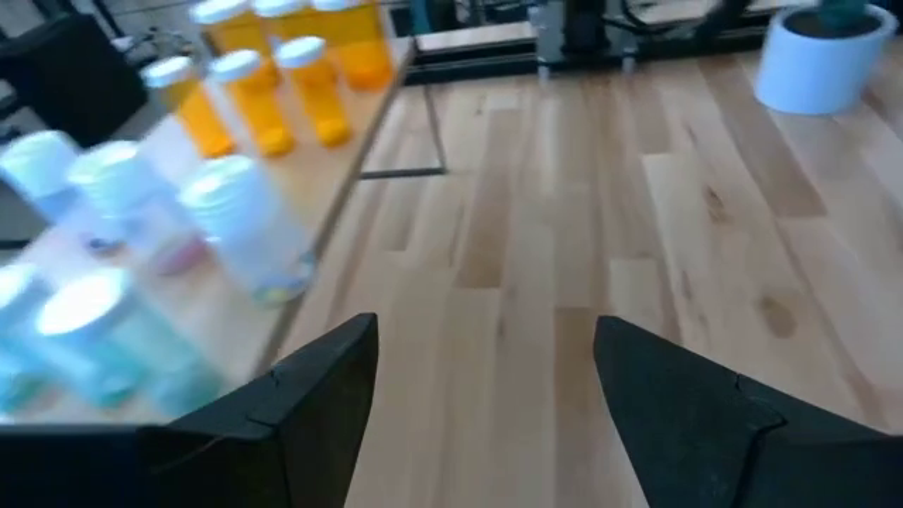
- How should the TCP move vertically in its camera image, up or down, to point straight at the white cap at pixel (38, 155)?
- up
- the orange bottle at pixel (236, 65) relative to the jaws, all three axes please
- left 0.137m, up 0.070m, forward 0.186m
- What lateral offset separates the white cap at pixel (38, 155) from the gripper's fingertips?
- left 0.216m
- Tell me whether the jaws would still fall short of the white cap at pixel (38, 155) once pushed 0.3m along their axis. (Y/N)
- N
